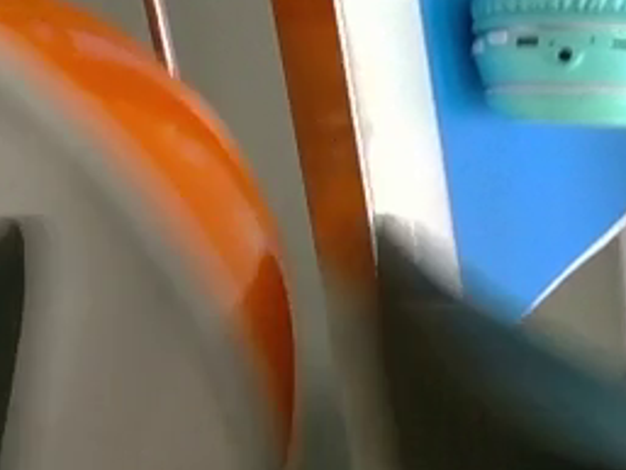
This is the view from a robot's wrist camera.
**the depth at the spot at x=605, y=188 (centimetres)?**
50.8 centimetres

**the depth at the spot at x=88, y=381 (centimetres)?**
13.9 centimetres

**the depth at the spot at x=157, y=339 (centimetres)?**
12.9 centimetres

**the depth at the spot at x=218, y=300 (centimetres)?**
11.6 centimetres

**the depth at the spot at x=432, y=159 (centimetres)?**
36.5 centimetres

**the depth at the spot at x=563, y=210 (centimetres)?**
47.3 centimetres

